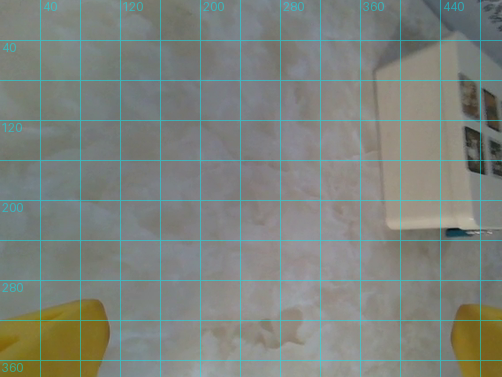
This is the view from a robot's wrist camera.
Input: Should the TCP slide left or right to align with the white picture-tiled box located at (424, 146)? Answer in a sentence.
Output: I'd say right.
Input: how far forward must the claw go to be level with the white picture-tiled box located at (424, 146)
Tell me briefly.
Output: Approx. 9.2 in.
